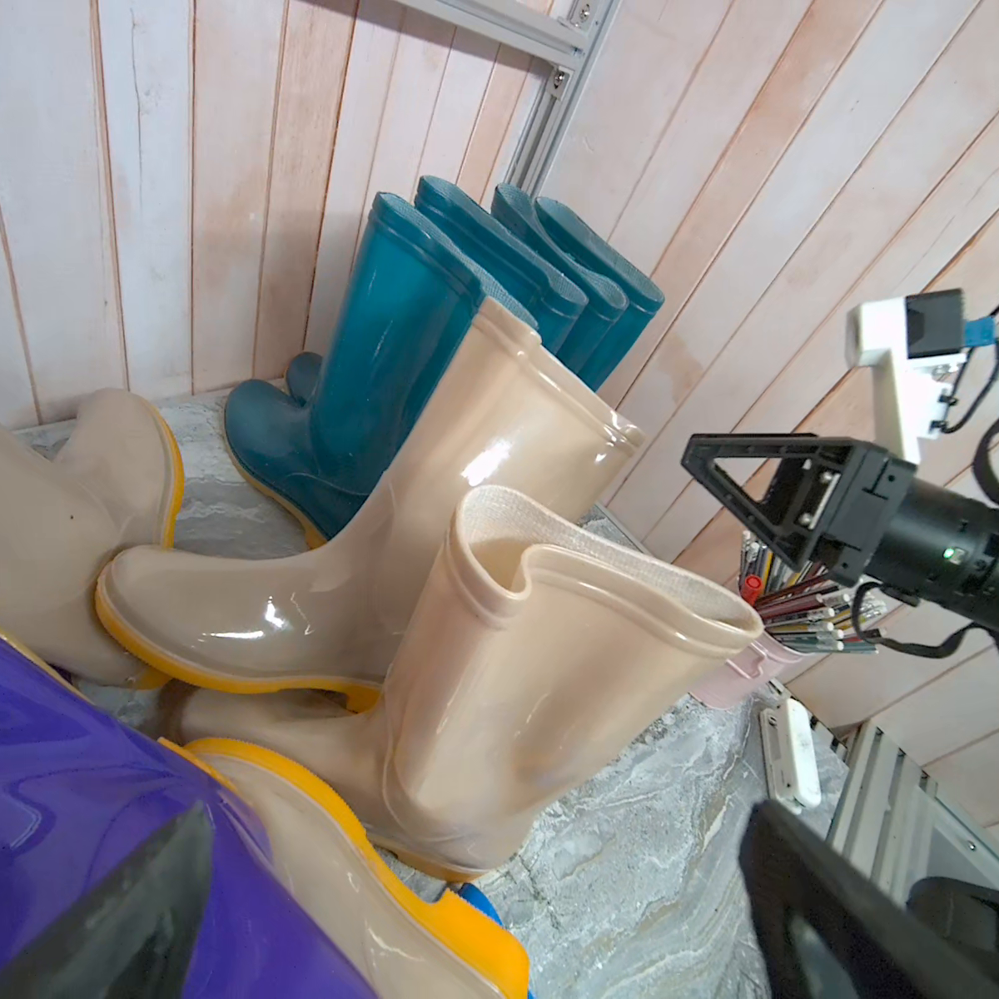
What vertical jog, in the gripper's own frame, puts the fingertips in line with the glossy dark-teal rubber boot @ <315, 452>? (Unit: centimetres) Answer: 8.7 cm down
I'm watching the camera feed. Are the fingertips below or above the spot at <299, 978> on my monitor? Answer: above
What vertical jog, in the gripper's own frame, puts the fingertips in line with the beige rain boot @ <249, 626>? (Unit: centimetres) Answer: 11.1 cm down
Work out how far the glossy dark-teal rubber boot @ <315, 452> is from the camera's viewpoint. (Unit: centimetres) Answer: 47.9 cm
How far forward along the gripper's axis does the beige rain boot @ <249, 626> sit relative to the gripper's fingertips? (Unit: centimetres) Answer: 19.4 cm
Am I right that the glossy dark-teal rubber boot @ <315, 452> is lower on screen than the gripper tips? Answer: no
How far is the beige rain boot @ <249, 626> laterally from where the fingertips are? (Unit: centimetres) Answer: 12.9 cm to the left
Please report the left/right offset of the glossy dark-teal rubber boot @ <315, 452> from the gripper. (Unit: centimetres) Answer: 13.7 cm to the left
